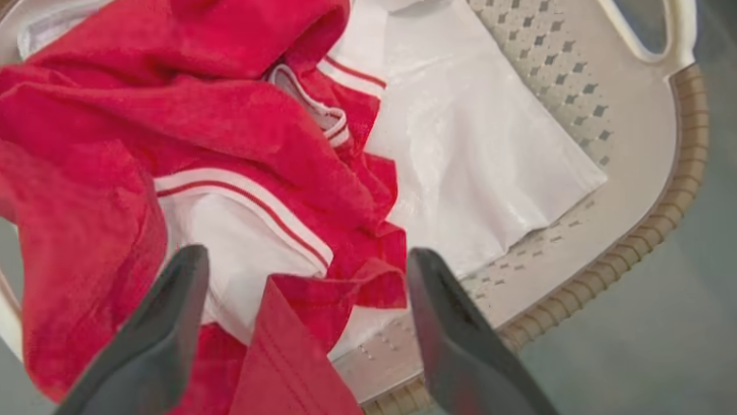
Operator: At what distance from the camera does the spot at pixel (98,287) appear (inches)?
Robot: About 6.1 inches
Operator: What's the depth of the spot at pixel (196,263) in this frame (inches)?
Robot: About 3.8 inches
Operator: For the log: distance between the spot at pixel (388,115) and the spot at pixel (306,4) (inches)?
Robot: About 3.8 inches
